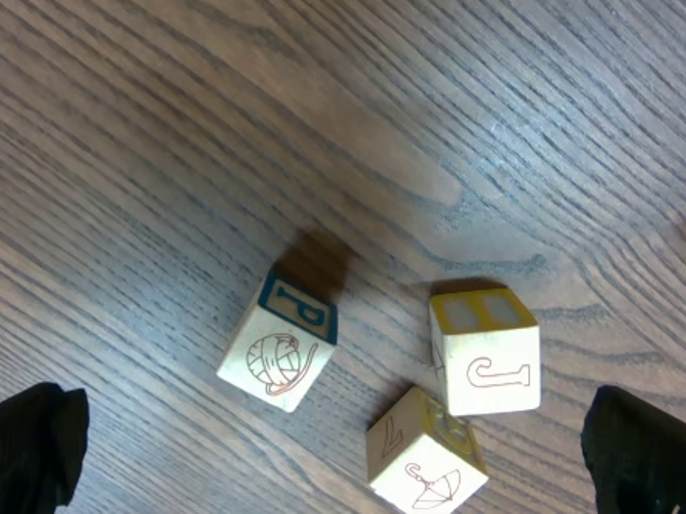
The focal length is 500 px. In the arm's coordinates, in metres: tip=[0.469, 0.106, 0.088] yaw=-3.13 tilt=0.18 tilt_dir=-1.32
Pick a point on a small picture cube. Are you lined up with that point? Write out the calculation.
Small picture cube: at (280, 349)
Going straight down, the gripper lands at: (323, 258)
Gap right in the image ≈ -0.013 m
Gap up in the image ≈ -0.021 m
Image right, in the arm's axes = (cos(yaw), sin(yaw)) = (cos(-3.13), sin(-3.13)) = (-1.000, -0.012)
Image up, in the arm's axes = (-sin(yaw), cos(yaw)) = (0.012, -1.000)
Move = gap right × image right + gap up × image up = -0.013 × (-1.000, -0.012) + (-0.021) × (0.012, -1.000) = (0.013, 0.021) m
Goal = tip + move = (0.469, 0.106) + (0.013, 0.021) = (0.482, 0.127) m
Distance to move = √(0.013² + 0.021²) = 0.025 m
Lined up (within 0.02 m)? 0.025 ≥ 0.02, so no
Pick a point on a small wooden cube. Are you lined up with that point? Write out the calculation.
Small wooden cube: at (484, 323)
Going straight down, the gripper lands at: (323, 258)
Gap right in the image ≈ 0.052 m
Gap up in the image ≈ -0.012 m
Image right, in the arm's axes = (cos(yaw), sin(yaw)) = (cos(-3.13), sin(-3.13)) = (-1.000, -0.012)
Image up, in the arm's axes = (-sin(yaw), cos(yaw)) = (0.012, -1.000)
Move = gap right × image right + gap up × image up = 0.052 × (-1.000, -0.012) + (-0.012) × (0.012, -1.000) = (-0.052, 0.011) m
Goal = tip + move = (0.469, 0.106) + (-0.052, 0.011) = (0.417, 0.117) m
Distance to move = √((-0.052)² + 0.011²) = 0.053 m
Lined up (within 0.02 m)? 0.053 ≥ 0.02, so no
